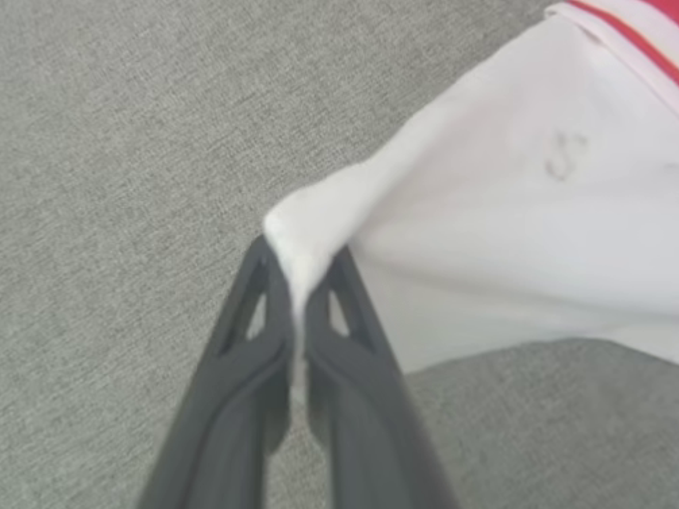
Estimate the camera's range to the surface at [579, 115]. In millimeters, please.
148 mm
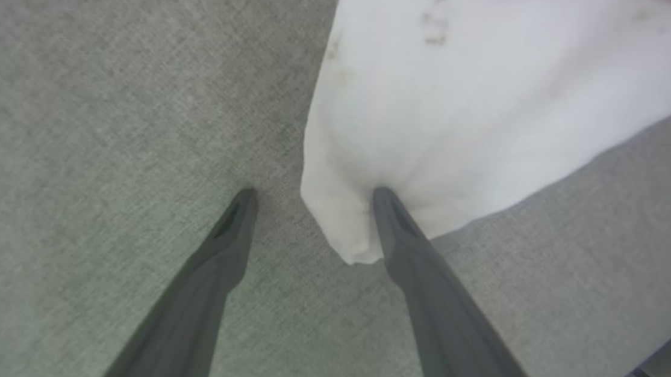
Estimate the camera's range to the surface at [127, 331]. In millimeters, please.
103 mm
